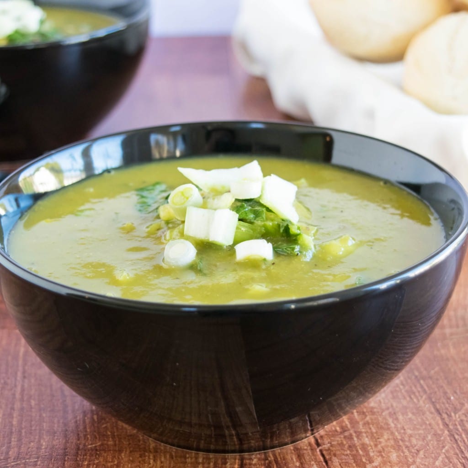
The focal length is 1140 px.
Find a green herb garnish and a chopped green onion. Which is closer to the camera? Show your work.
Green herb garnish: pixel (151, 197), depth ≈ 39.8 cm
Chopped green onion: pixel (254, 250), depth ≈ 33.4 cm
Depths: 33.4 < 39.8
Answer: chopped green onion
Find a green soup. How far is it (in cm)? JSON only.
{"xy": [135, 235], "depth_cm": 36.2}
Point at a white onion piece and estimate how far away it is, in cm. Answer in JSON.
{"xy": [222, 176], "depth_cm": 36.8}
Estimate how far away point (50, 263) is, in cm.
34.4
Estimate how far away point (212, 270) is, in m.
0.332
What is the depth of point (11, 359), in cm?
38.3
